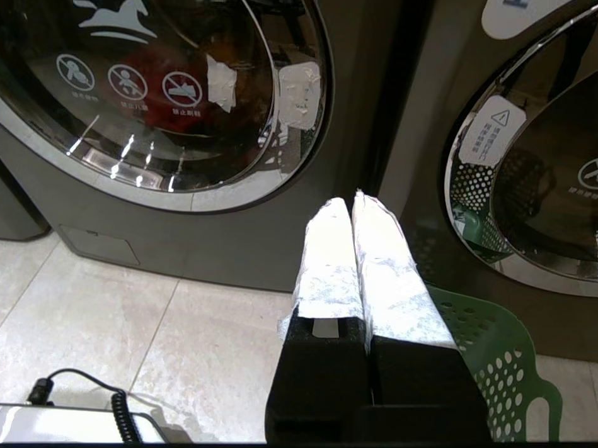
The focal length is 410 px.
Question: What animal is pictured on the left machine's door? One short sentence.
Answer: A white, leaping horse-like animal is pictured on the door.

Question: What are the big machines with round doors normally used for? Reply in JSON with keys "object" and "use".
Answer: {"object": "washing machine", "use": "washing laundry"}

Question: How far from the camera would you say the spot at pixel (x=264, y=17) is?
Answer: 455 millimeters

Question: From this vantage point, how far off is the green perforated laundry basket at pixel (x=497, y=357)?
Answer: 706 millimeters

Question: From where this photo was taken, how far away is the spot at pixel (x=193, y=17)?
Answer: 478 millimeters

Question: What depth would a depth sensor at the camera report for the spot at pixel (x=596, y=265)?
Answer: 624 millimeters

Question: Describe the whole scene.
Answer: Two dark front-loading machines with round glass doors stand side by side on a pale tiled floor. A gripper with white-wrapped fingers reaches in from the bottom, in front of a green basket full of holes. A white object with a black coiled cable is at the lower left.

